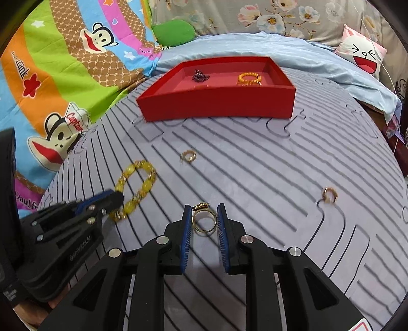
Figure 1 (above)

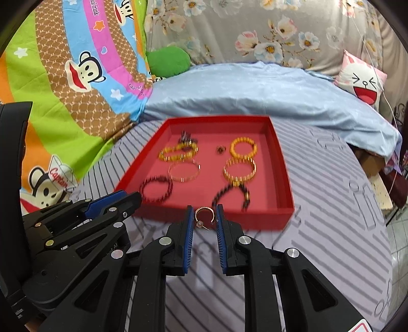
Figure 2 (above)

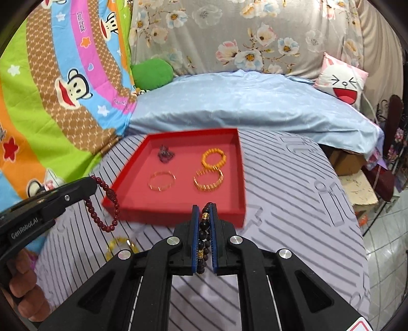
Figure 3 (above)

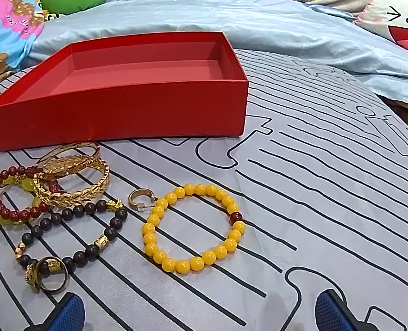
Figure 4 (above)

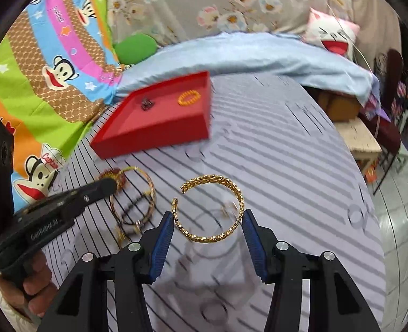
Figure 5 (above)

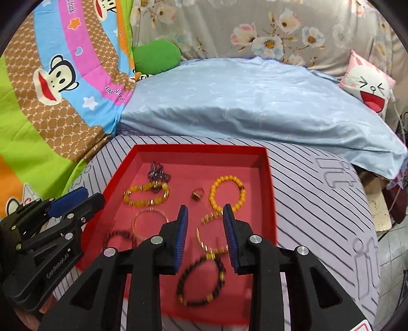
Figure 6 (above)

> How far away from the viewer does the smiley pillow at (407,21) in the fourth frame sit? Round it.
Approximately 82 centimeters
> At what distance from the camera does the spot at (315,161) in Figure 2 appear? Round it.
Approximately 26 centimeters
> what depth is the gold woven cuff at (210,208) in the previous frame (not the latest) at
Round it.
Approximately 19 centimeters
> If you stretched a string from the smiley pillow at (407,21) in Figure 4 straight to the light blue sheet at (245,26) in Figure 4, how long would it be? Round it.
Approximately 81 centimeters
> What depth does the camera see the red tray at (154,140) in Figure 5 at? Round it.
Approximately 27 centimeters
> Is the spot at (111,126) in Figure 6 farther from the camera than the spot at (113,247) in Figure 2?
Yep
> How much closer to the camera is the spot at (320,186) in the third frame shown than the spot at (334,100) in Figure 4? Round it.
7 centimeters
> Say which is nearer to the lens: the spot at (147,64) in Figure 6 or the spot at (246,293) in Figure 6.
The spot at (246,293) in Figure 6
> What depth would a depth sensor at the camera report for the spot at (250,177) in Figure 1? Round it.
Approximately 15 centimeters
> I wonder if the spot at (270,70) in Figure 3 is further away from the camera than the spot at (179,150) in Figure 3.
Yep
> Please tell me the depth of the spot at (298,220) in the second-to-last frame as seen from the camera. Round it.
Approximately 15 centimeters
